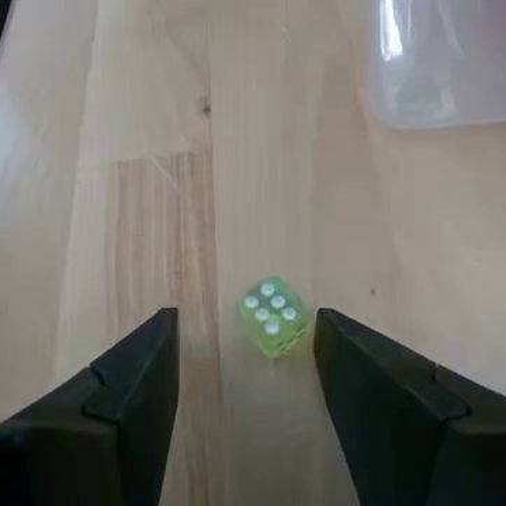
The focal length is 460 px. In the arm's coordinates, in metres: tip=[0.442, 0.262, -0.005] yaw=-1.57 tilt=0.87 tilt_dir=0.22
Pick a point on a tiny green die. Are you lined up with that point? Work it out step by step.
Tiny green die: at (274, 316)
Where the gripper would land if it went straight down: (256, 331)
Gap right in the picture ≈ 0.005 m
Gap up in the picture ≈ 0.003 m
Picture right, in the arm's axes = (cos(yaw), sin(yaw)) = (cos(-1.57), sin(-1.57)) = (0.001, -1.000)
Picture up, in the arm's axes = (-sin(yaw), cos(yaw)) = (1.000, 0.001)
Move = gap right * picture right + gap up * picture up = 0.005 * (0.001, -1.000) + 0.003 * (1.000, 0.001) = (0.003, -0.005) m
Target = tip + move = (0.442, 0.262) + (0.003, -0.005) = (0.445, 0.257) m
Distance to move = sqrt(0.003^2 + (-0.005)^2) = 0.006 m
Lined up (within 0.02 m)? 0.006 < 0.02, so yes
